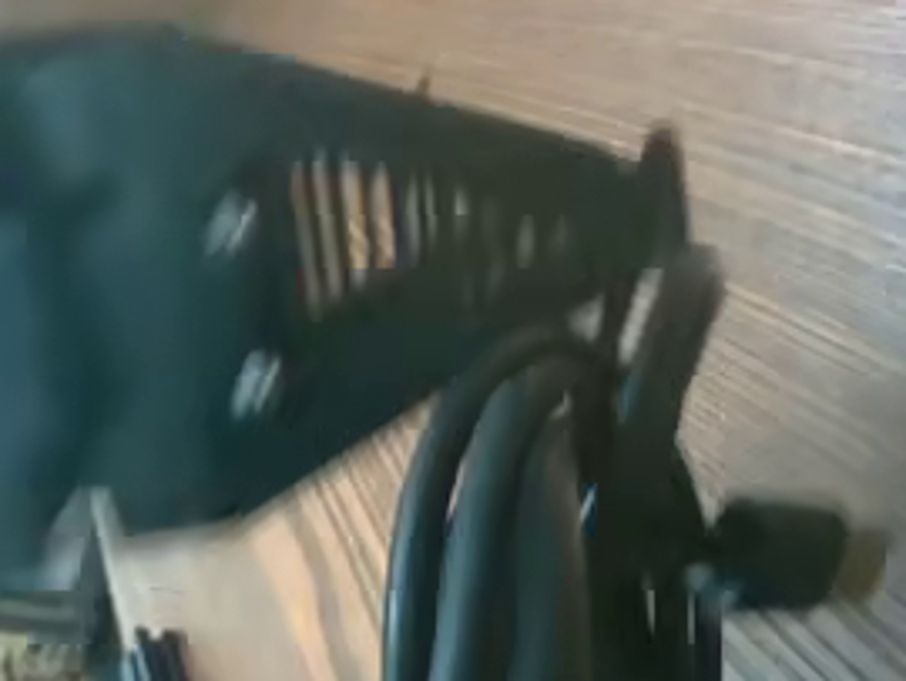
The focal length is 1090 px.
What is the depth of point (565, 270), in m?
0.150
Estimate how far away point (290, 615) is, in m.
0.411
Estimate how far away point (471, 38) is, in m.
0.378
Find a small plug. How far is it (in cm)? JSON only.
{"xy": [793, 551], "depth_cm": 13.3}
